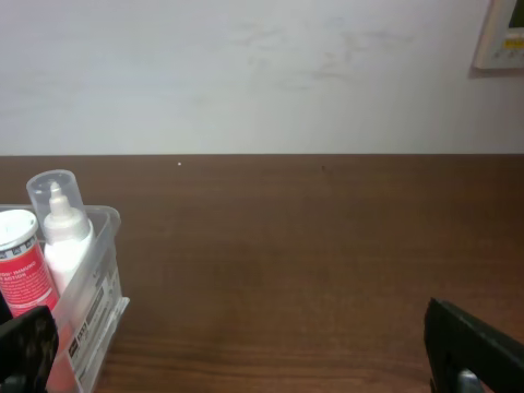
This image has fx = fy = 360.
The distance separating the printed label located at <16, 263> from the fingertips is 16.1 centimeters.
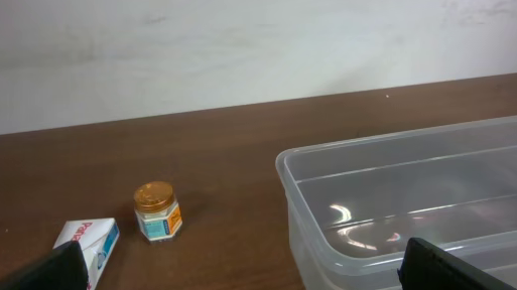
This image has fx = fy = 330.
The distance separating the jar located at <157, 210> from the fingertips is 24.1 centimeters.
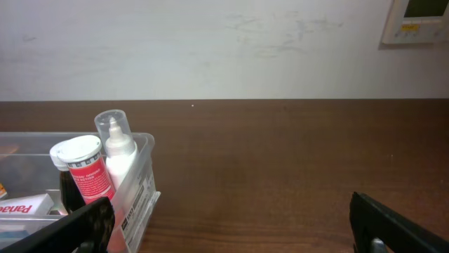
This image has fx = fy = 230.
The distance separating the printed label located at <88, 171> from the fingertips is 16.1 centimeters.
